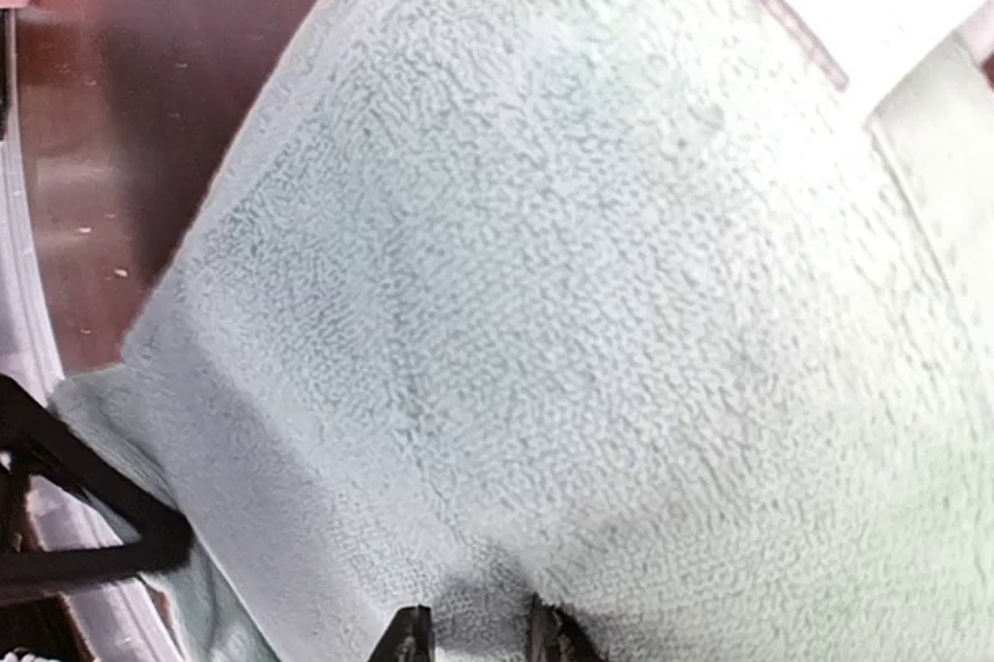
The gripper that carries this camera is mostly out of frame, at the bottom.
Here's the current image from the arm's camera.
the pale mint green terry towel at (556, 298) approach depth from the fingertips ... 1.5 cm
the pale mint green terry towel at (556, 298) alignment move from the gripper axis ... 1.0 cm to the right and 5.8 cm up
